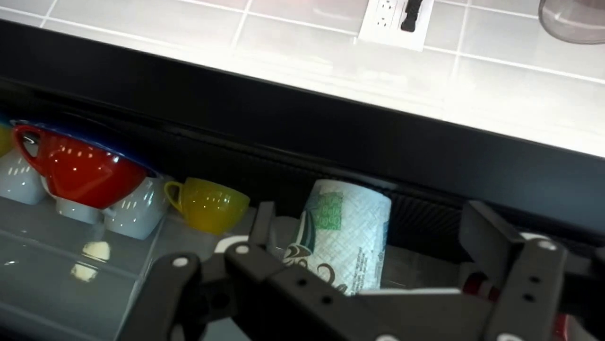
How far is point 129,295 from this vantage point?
0.554 m

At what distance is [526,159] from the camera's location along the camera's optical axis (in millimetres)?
218

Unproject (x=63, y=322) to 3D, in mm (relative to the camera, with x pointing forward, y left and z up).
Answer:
(552, 384, -238)

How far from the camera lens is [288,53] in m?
0.643

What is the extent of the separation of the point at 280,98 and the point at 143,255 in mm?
449

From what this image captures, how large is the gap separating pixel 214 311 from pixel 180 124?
166 mm

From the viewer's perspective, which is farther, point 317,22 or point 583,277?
point 317,22

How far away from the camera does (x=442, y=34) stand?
0.631 metres

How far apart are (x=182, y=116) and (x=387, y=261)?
1.284 ft

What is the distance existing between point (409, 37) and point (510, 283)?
2.043 ft

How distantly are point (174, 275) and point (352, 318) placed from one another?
0.054m

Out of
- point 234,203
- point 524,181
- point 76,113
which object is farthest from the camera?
point 234,203

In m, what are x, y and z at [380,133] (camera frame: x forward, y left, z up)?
(0.232, -0.050, 0.026)

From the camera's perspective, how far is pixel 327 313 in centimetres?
7.9

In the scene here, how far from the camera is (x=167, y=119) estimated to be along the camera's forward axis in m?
0.247

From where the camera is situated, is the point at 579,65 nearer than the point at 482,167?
No

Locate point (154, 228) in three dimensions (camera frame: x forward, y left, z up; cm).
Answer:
(57.9, 25.1, -9.4)

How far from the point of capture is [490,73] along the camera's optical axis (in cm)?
60.4

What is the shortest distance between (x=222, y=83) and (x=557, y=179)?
229 mm

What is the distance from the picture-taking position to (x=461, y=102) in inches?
23.36

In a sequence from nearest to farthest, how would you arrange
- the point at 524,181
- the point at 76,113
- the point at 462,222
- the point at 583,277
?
the point at 583,277, the point at 462,222, the point at 524,181, the point at 76,113

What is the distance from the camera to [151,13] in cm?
69.0

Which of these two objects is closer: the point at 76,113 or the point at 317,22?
the point at 76,113
